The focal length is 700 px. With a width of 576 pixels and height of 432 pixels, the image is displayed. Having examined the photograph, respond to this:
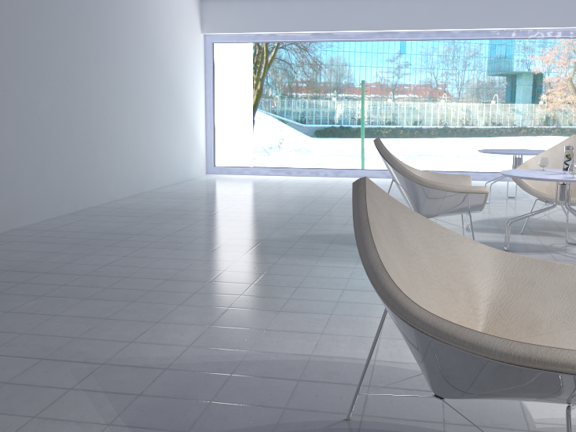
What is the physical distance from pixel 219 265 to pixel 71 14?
11.0ft

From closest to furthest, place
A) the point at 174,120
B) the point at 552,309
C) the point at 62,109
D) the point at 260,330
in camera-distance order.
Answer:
the point at 552,309 → the point at 260,330 → the point at 62,109 → the point at 174,120

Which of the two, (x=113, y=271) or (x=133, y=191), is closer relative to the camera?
(x=113, y=271)

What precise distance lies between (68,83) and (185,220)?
169 cm

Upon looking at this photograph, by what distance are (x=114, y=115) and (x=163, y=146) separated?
4.64 feet

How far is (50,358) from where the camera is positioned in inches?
105

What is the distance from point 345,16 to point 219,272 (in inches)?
248

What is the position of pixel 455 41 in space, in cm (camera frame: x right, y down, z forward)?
(261, -272, 1095)

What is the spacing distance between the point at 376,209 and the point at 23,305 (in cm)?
213

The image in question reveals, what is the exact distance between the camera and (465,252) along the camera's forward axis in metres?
2.21

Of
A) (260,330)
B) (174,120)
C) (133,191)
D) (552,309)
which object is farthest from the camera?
(174,120)

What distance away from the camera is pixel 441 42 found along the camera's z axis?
36.1 ft

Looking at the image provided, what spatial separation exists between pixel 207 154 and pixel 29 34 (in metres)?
4.72

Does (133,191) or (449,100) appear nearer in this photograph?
(133,191)

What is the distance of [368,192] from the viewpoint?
1980 millimetres

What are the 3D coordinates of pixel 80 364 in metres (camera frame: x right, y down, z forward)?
(-0.78, 0.56, 2.60)

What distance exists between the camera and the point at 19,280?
3876mm

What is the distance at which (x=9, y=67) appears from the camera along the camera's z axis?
5456mm

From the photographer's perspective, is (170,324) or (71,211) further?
(71,211)

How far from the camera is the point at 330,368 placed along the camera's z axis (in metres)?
2.58

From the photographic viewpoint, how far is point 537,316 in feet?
6.88

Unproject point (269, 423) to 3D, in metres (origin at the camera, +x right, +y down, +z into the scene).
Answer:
(-0.06, 0.64, 2.12)

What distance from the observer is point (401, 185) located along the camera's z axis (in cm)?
475
